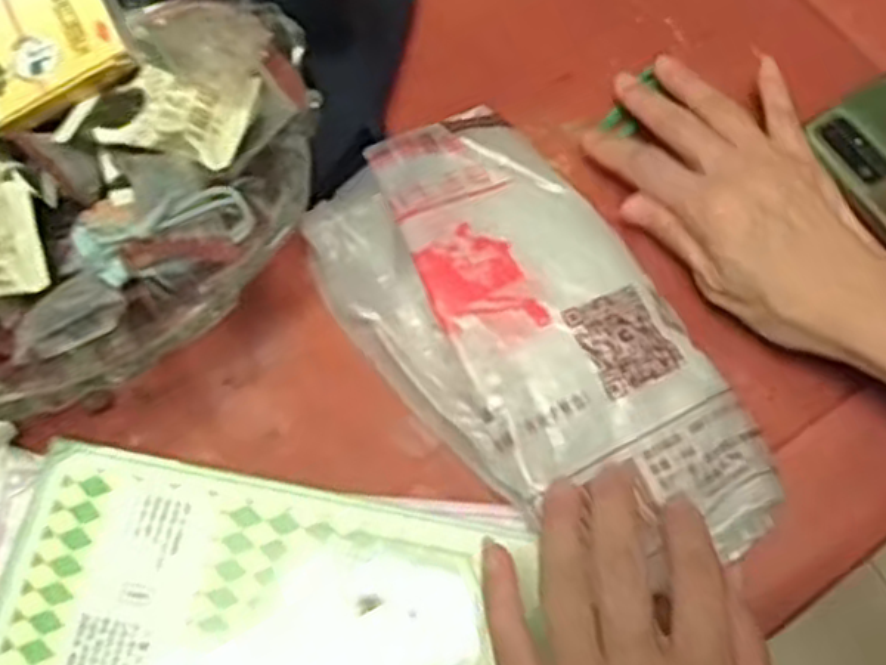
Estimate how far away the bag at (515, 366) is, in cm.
42.1
